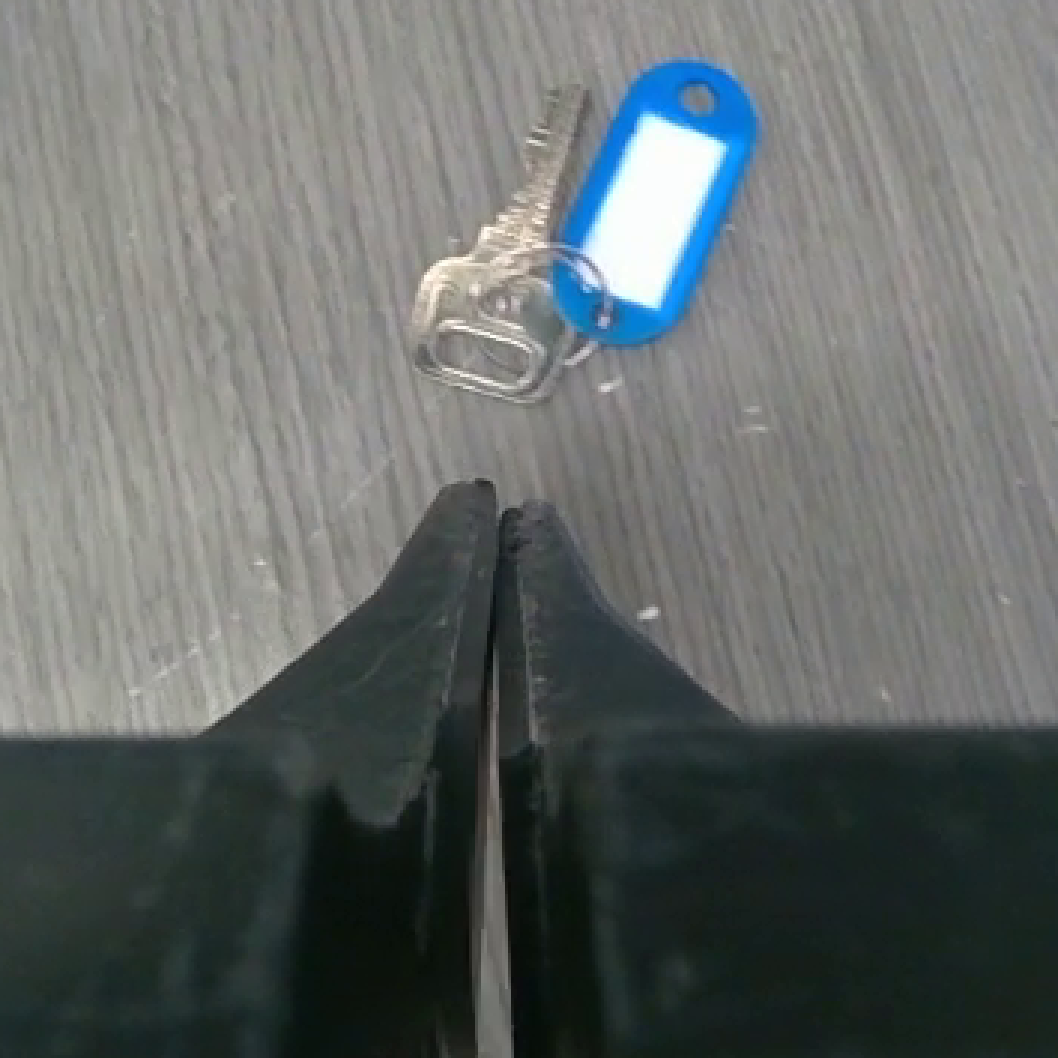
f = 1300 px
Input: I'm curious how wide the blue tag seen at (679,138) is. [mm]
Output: around 21 mm
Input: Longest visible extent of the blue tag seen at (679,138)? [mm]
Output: around 48 mm
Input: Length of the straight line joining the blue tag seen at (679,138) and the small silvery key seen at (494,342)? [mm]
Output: around 42 mm
